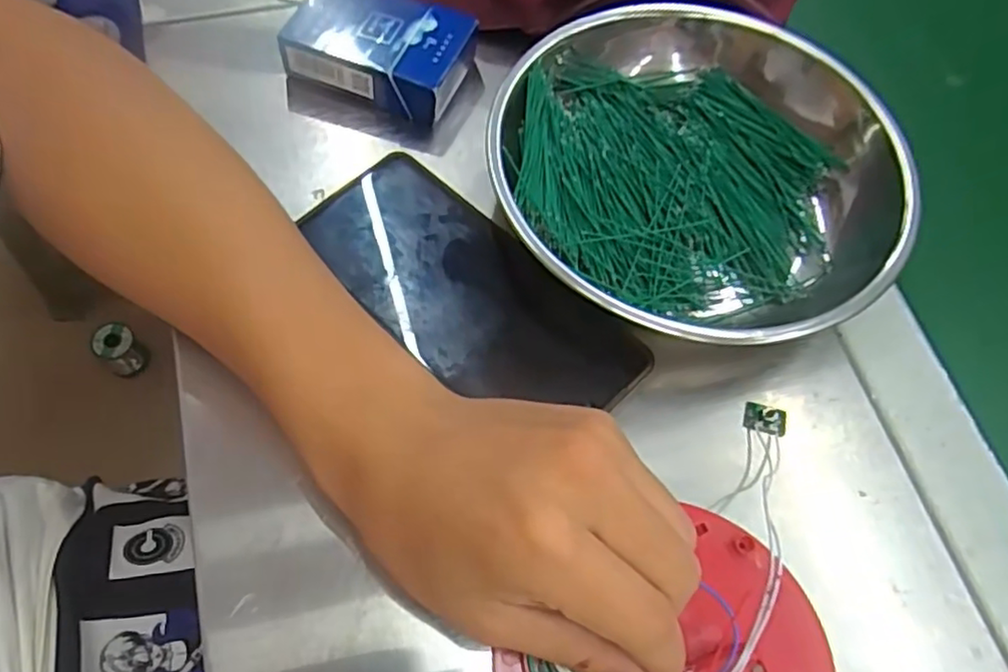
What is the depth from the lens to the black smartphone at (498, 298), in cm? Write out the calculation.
Edges: (330, 195), (605, 410)
Real size parallel to the image plane ~ 15.6 cm
Size in pixels = sqrt((605 - 330)**2 + (410 - 195)**2) = 349 px
Focal length ~ 640 px
Distance from the camera = focal length * real size / size in pixels = 640 * 15.6 / 349 = 28.6 cm
